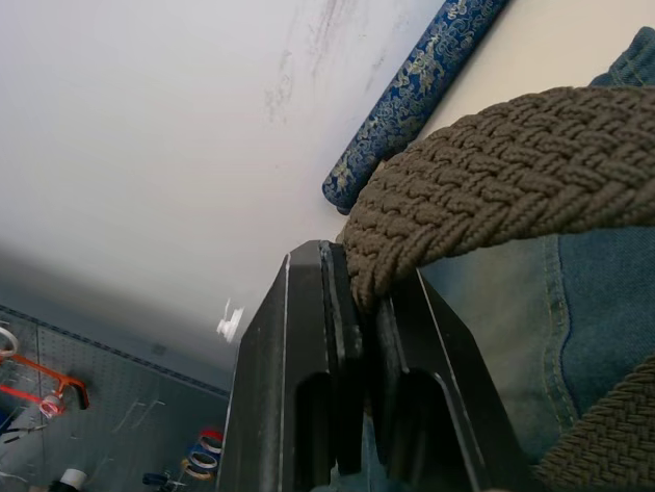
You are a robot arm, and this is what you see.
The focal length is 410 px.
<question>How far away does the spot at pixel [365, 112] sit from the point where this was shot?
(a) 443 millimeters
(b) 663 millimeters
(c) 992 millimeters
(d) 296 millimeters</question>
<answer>(b)</answer>
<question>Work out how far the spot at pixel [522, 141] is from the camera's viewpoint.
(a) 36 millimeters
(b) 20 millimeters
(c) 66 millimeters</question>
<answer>(c)</answer>
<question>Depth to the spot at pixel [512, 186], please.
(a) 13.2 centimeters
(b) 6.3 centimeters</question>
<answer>(b)</answer>
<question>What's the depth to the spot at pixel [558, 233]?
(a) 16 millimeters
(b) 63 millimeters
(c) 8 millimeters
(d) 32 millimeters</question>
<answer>(b)</answer>
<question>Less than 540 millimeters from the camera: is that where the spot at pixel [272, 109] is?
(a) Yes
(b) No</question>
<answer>(b)</answer>
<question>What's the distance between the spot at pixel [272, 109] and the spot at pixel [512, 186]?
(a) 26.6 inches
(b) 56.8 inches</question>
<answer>(a)</answer>
